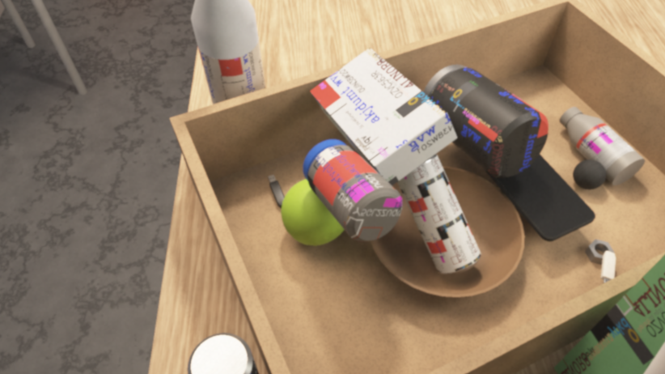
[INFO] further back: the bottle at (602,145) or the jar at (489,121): The bottle
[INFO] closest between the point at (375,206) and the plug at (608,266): The point at (375,206)
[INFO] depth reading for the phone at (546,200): 63.2cm
